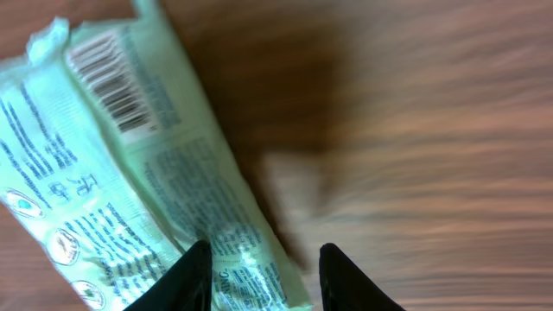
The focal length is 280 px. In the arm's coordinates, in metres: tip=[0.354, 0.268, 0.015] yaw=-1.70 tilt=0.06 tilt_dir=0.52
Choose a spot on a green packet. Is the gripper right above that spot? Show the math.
Green packet: at (123, 187)
Going straight down, the gripper lands at: (275, 220)
Error right in the image ~ -0.045 m
Error up in the image ~ 0.027 m
Image right, in the arm's axes = (cos(yaw), sin(yaw)) = (cos(-1.70), sin(-1.70)) = (-0.129, -0.992)
Image up, in the arm's axes = (-sin(yaw), cos(yaw)) = (0.992, -0.129)
Move = error right * image right + error up * image up = -0.045 * (-0.129, -0.992) + 0.027 * (0.992, -0.129) = (0.033, 0.041) m
Target = tip + move = (0.354, 0.268) + (0.033, 0.041) = (0.387, 0.309) m
Length of the move = sqrt(0.033**2 + 0.041**2) = 0.053 m
Lined up (within 0.02 m)? 0.053 >= 0.02, so no
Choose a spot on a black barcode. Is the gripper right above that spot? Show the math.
Black barcode: at (91, 68)
Going straight down, the gripper lands at: (275, 220)
Error right in the image ~ -0.047 m
Error up in the image ~ 0.061 m
Image right, in the arm's axes = (cos(yaw), sin(yaw)) = (cos(-1.70), sin(-1.70)) = (-0.129, -0.992)
Image up, in the arm's axes = (-sin(yaw), cos(yaw)) = (0.992, -0.129)
Move = error right * image right + error up * image up = -0.047 * (-0.129, -0.992) + 0.061 * (0.992, -0.129) = (0.067, 0.039) m
Target = tip + move = (0.354, 0.268) + (0.067, 0.039) = (0.421, 0.307) m
Length of the move = sqrt(0.067**2 + 0.039**2) = 0.078 m
Lined up (within 0.02 m)? 0.078 >= 0.02, so no
